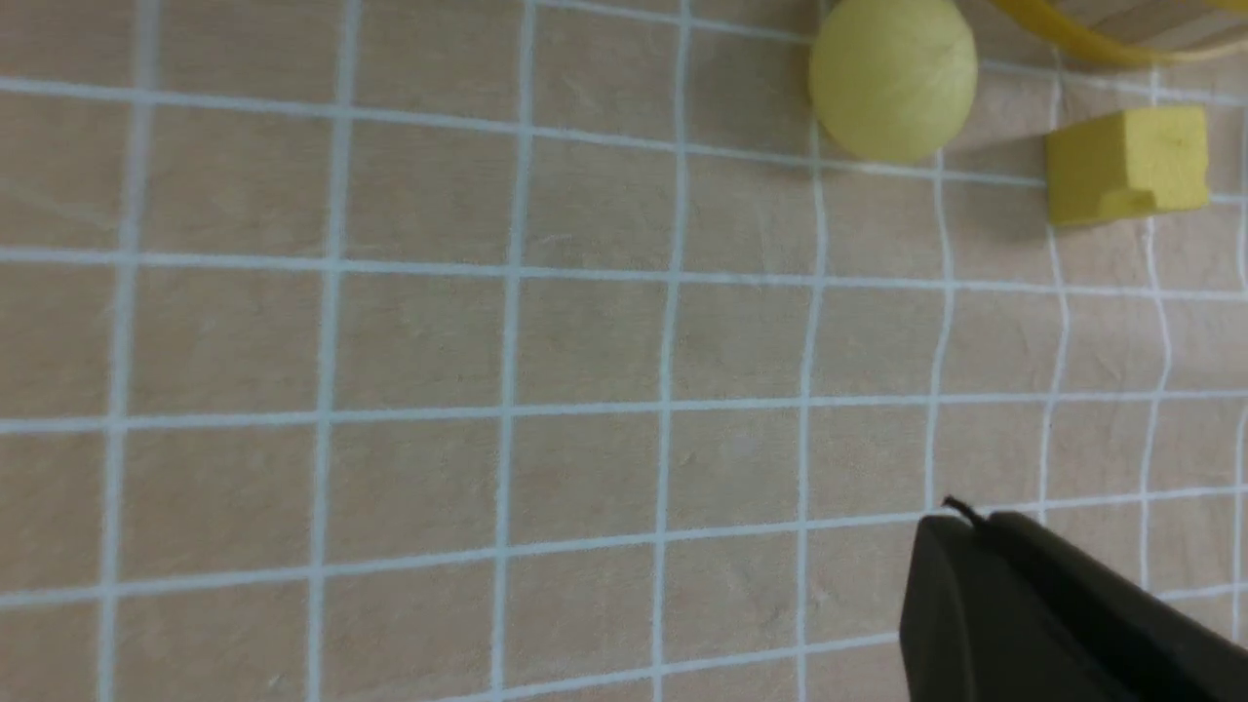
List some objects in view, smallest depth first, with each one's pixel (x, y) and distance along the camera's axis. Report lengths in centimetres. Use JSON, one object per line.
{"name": "yellow ball", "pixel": [890, 80], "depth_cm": 25.8}
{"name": "yellow cube", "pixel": [1139, 162], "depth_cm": 28.5}

